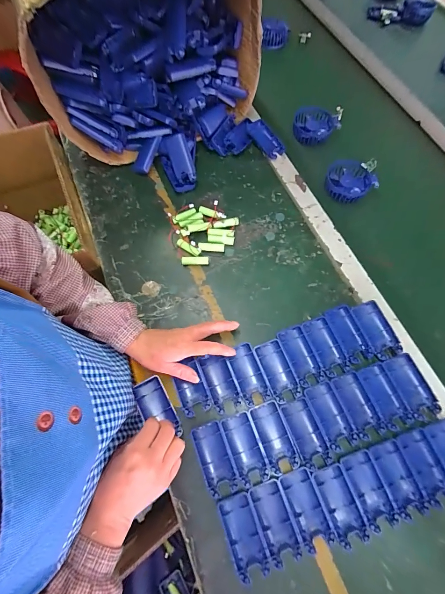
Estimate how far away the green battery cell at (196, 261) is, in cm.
54.0
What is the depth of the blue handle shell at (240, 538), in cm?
38.6
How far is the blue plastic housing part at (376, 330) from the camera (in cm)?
48.1
